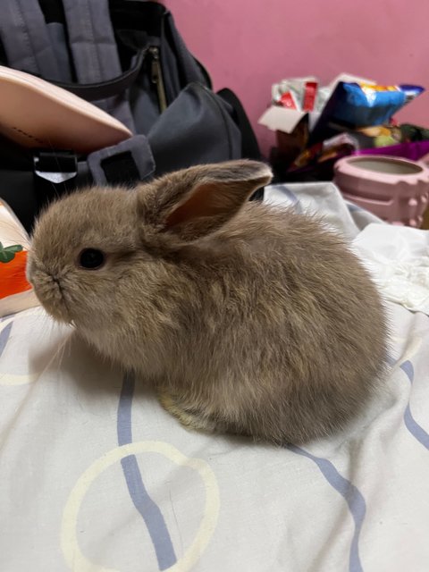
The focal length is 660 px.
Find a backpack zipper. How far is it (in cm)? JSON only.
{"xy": [157, 78], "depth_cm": 51.4}
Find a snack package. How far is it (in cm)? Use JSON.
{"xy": [361, 107], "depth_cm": 60.4}
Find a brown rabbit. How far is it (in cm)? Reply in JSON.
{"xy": [215, 300], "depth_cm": 33.2}
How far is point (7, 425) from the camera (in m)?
0.341
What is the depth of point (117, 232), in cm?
32.9
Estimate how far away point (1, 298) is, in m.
0.397
